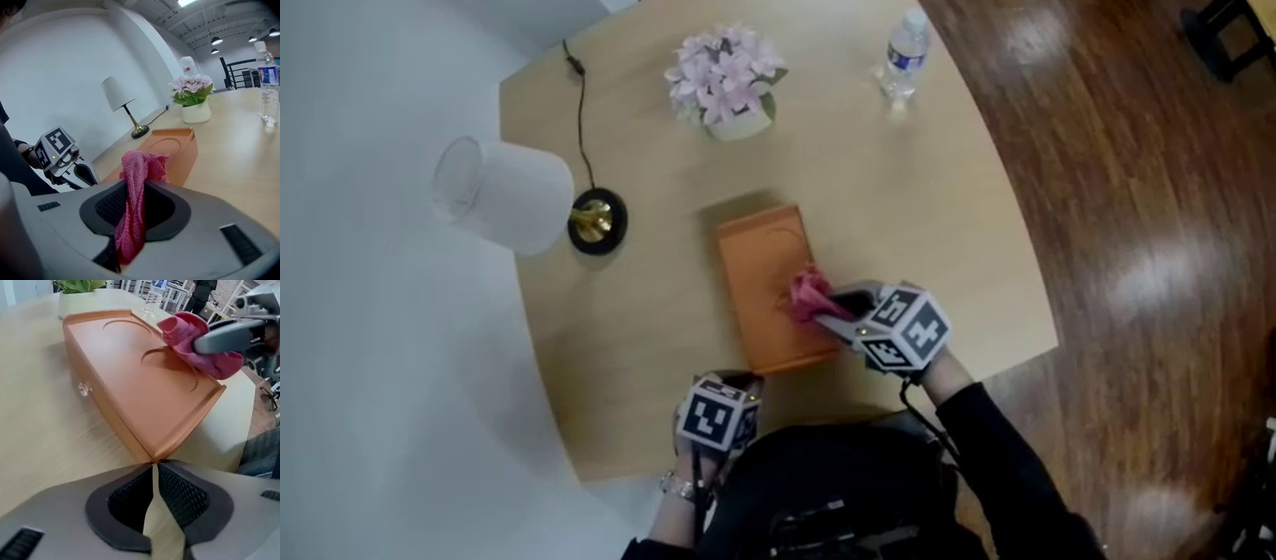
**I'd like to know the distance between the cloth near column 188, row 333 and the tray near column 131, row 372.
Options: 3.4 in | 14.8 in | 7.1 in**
3.4 in

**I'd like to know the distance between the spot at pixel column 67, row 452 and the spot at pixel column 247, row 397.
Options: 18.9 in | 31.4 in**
18.9 in

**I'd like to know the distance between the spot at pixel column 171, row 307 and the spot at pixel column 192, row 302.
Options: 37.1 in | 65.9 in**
65.9 in

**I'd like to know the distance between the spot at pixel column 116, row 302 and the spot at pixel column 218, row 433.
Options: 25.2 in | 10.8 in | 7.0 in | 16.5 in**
25.2 in

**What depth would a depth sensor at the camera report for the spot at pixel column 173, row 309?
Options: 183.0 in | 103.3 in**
103.3 in

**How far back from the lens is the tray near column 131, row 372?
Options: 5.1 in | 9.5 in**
5.1 in

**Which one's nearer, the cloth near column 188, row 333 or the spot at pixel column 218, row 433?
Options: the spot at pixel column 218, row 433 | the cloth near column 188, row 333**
the cloth near column 188, row 333

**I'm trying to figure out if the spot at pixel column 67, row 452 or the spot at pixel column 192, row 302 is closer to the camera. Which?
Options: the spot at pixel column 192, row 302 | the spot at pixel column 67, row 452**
the spot at pixel column 67, row 452

